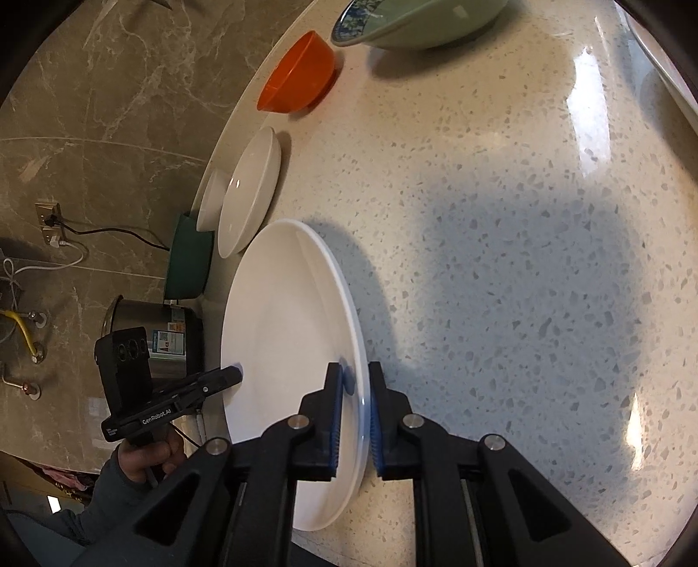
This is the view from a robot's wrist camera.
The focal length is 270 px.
**how far away is pixel (443,395) from the camera in this shot
[1] 198 mm
[2] 396 mm
[3] 99 mm
[4] 49 mm**
3

**Determine the distance from pixel (579,337) to pixel (291,260).
[1] 419 mm
[2] 175 mm
[3] 113 mm
[4] 271 mm**
2

**camera to pixel (133,402) distance pls
[1] 755 mm
[2] 467 mm
[3] 289 mm
[4] 179 mm**
4

